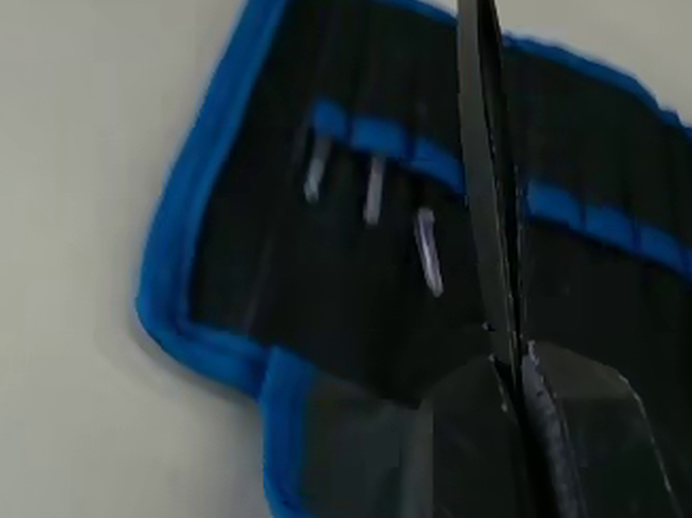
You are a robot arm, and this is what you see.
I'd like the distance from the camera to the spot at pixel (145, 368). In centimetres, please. 20.5 cm
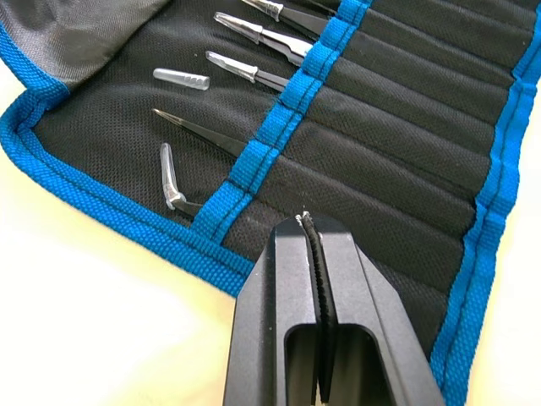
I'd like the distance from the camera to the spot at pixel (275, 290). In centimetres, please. 6.3 cm
